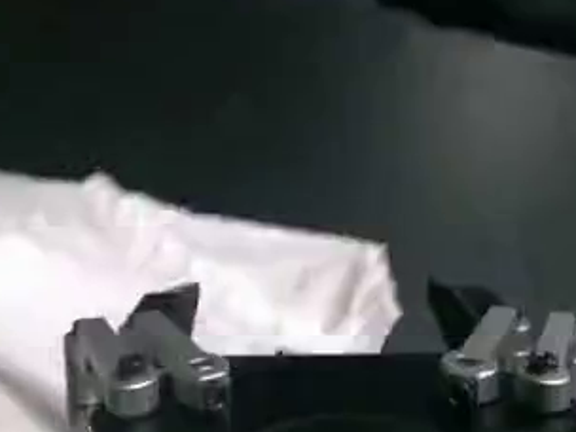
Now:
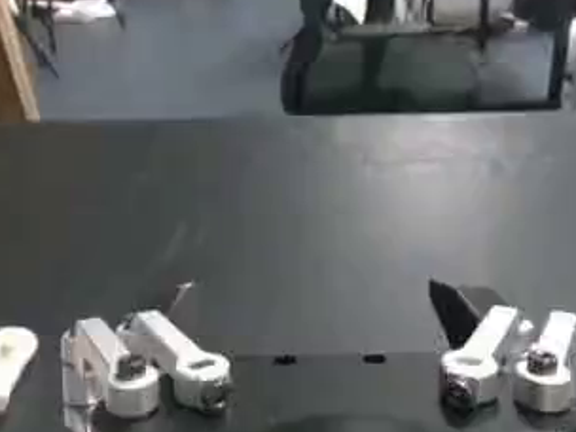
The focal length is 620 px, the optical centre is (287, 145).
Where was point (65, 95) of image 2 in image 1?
out of view
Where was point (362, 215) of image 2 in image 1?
[415, 139]
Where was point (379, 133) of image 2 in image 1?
[457, 55]
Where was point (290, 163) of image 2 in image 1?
[358, 66]
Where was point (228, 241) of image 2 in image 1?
[275, 132]
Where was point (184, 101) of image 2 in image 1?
out of view
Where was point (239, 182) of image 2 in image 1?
[302, 73]
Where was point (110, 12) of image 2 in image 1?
out of view
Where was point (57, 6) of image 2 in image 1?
out of view
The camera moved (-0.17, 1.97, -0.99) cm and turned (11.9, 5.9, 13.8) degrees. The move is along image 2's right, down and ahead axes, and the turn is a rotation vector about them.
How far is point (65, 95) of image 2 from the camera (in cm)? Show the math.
Match in image 1: out of view, so can't triangulate
Estimated depth ≈ 316.6 cm
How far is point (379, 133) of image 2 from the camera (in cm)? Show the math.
Match in image 1: (457, 55)
Lens distortion: small
With the camera's turn undone = (457, 55) rotated by (-11.9, -5.9, -13.8) degrees = (378, 155)
Shift in y = 155 − 133 = 22 px
Pixels from centre = 155 − 145 = 10 px
Depth = (focal length × move down − pixels from centre × move ahead) / shift = (620 × 1.97 − 10 × (-0.99)) / 22 = (1221.4 − (-9.9)) / 22 = 1231.3 / 22 = 56.0 cm
